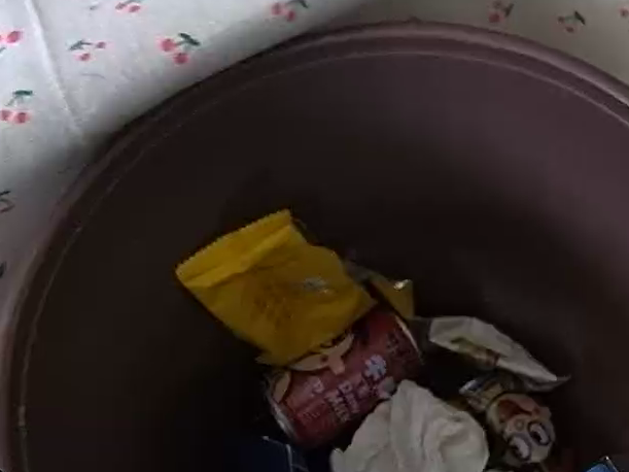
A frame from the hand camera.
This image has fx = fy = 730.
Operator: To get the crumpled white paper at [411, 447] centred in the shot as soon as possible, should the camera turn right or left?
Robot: right
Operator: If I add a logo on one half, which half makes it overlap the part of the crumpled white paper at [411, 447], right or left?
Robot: right
